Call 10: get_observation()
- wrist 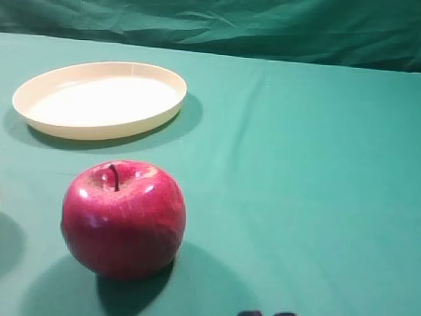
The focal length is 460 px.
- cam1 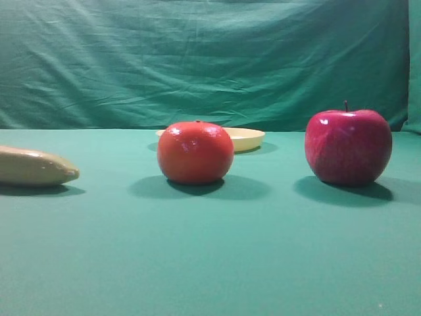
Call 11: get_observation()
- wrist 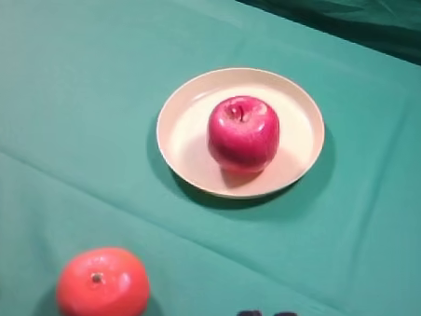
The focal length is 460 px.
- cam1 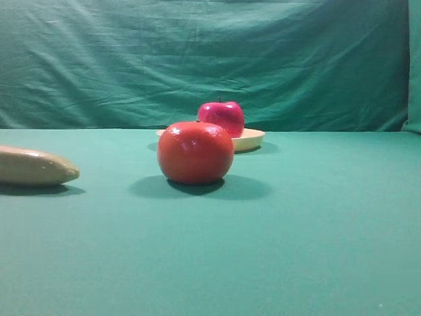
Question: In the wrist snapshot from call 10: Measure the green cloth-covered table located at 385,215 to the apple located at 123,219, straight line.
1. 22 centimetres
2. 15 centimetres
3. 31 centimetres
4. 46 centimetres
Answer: 1

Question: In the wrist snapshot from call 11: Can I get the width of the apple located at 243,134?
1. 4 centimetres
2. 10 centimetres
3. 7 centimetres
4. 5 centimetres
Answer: 3

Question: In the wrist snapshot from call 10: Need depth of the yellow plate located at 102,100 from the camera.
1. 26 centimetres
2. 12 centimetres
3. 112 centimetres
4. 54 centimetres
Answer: 4

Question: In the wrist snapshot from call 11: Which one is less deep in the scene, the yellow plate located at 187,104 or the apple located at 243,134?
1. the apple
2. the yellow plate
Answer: 1

